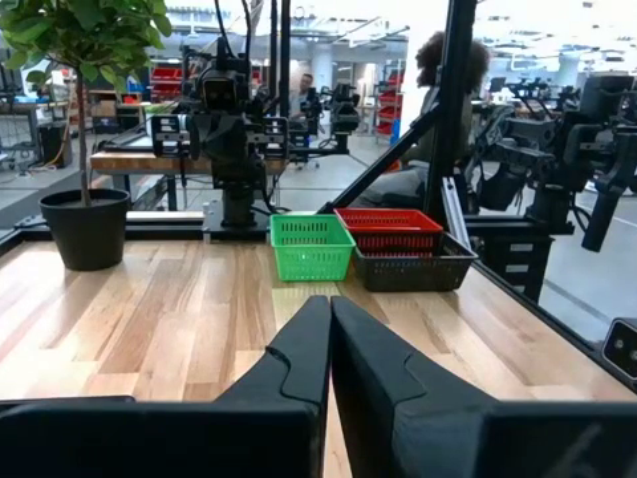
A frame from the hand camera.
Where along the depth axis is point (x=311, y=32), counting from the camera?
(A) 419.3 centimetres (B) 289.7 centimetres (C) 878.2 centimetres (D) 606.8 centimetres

(A) 419.3 centimetres

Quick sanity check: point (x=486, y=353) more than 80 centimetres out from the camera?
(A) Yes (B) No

(B) No

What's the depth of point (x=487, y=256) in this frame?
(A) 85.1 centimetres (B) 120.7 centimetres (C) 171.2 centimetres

(A) 85.1 centimetres

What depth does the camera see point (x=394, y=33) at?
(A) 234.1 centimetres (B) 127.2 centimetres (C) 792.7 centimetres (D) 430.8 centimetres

(D) 430.8 centimetres

